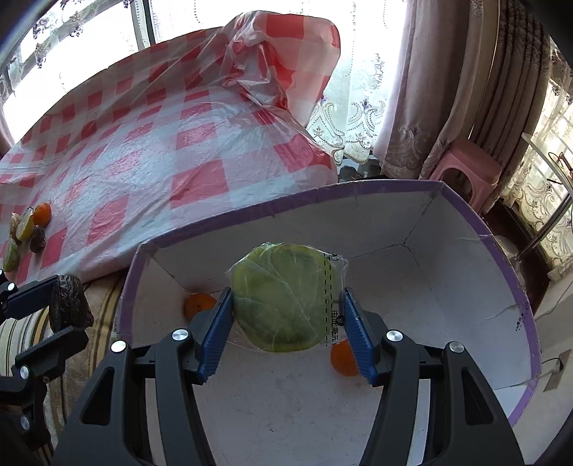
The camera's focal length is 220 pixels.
**Quick check: the plastic-wrapped green cabbage @ column 285, row 295 wider than 10 centimetres?
1. Yes
2. No**
2

**dist the red-and-white checked plastic cloth @ column 192, row 128 to the orange @ column 200, row 301?
1. 104.8 centimetres
2. 49.5 centimetres
3. 23.4 centimetres
4. 222.1 centimetres**
3

**camera to the plastic-wrapped green cabbage @ column 285, row 295 distance pls
1. 11.0 centimetres
2. 78.4 centimetres
3. 21.1 centimetres
4. 40.7 centimetres**
1

